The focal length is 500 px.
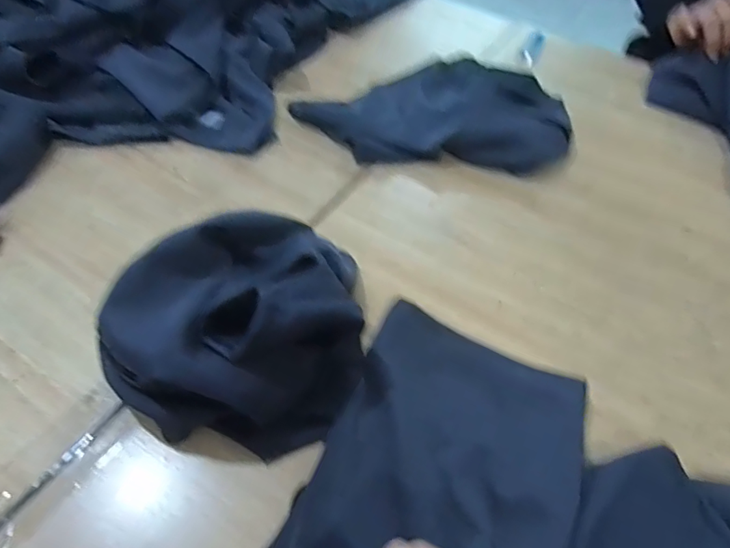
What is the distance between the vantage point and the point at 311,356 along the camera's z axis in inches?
16.45

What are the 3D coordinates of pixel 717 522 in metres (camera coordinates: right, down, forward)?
(0.288, 0.203, 0.405)

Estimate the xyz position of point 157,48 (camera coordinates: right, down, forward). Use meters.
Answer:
(-0.307, -0.333, 0.732)

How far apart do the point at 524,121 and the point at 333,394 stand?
0.476m

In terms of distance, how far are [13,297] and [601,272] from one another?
2.141 ft

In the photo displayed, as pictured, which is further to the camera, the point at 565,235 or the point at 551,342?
the point at 565,235

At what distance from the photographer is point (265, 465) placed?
42.8 centimetres

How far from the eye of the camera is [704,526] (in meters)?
0.402

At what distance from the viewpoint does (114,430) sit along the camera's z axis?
1.422ft

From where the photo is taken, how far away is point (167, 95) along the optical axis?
2.278 feet

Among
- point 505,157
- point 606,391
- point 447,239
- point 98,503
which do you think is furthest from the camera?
point 505,157

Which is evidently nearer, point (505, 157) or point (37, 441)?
point (37, 441)

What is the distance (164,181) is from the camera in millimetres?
634

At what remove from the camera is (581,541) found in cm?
38.2

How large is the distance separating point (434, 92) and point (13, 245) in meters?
0.585

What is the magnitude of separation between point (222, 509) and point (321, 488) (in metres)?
0.081

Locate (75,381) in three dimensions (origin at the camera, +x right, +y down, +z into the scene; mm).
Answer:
(-266, 99, 455)

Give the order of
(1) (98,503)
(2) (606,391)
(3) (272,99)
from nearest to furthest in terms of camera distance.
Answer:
(1) (98,503)
(2) (606,391)
(3) (272,99)

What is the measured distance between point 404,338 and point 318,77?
501 millimetres

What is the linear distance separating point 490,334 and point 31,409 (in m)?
0.436

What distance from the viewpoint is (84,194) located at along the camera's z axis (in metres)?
0.608

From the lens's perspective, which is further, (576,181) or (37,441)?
(576,181)

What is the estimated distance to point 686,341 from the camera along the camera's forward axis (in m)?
0.536
